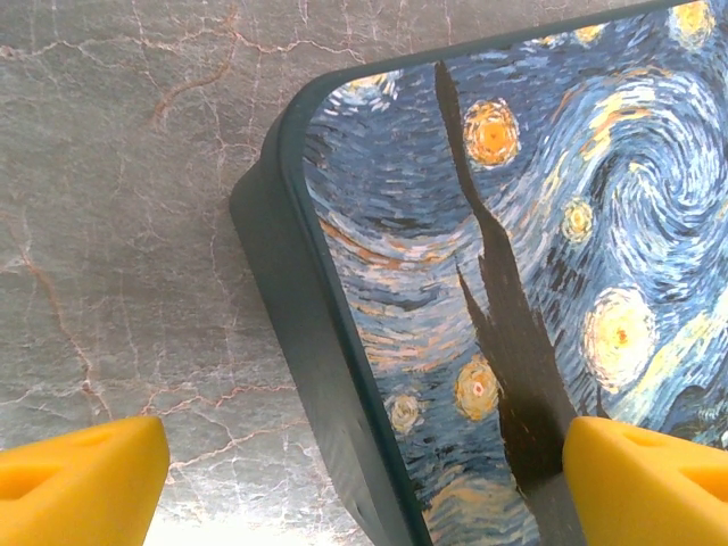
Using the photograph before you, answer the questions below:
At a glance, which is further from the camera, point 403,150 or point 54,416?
point 54,416

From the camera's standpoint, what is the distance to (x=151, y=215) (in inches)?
5.01

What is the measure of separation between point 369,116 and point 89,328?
0.098 metres

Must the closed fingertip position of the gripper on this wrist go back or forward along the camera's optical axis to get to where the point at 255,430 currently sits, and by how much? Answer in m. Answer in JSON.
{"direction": "forward", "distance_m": 0.047}

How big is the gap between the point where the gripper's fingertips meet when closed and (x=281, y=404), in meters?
0.057

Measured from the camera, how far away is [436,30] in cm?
16.5

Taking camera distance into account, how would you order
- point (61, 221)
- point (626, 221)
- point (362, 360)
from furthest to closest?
point (61, 221) > point (626, 221) > point (362, 360)

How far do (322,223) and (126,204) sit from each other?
8.1 cm

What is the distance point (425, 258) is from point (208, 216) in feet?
0.264

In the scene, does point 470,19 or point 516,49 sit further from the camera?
point 470,19

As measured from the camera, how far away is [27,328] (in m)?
0.116

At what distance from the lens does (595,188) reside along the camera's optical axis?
93mm

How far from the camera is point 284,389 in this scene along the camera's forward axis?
0.144 meters

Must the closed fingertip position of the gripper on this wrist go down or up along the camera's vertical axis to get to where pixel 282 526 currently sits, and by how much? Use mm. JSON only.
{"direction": "down", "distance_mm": 47}

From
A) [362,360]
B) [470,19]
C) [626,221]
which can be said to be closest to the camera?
[362,360]

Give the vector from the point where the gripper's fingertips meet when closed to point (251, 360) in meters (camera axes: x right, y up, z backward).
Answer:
(-0.034, 0.008, -0.046)

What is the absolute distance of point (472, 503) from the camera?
0.083m

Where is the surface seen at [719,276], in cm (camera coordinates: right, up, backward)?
(9.0, -0.1, -11.1)

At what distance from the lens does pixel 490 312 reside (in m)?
0.083

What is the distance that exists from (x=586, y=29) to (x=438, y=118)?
1.68 inches

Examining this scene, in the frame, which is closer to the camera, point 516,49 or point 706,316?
point 516,49

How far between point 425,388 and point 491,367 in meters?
0.015

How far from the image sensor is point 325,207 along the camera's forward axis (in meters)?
0.071

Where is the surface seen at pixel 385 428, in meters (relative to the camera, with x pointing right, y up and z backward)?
(0.004, -0.026, -0.075)

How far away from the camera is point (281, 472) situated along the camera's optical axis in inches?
5.67

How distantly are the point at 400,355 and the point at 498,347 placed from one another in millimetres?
21

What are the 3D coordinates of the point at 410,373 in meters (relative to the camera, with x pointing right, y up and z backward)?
(0.009, -0.017, -0.077)
